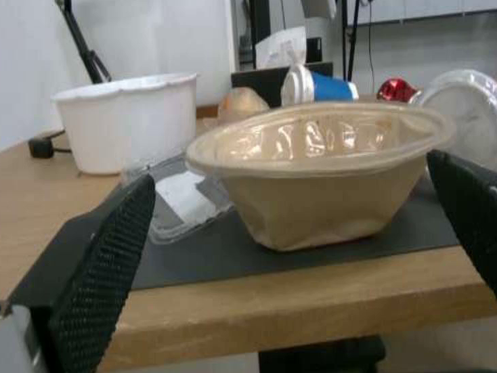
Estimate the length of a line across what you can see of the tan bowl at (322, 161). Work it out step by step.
True span ~ 11.1 cm
Edge pixels: (312, 103), (338, 242)
Span in the image = sqrt((338 - 312)**2 + (242 - 103)**2) = 141 px
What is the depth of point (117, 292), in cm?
9.1
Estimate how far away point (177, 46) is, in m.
0.747
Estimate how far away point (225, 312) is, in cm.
19.5
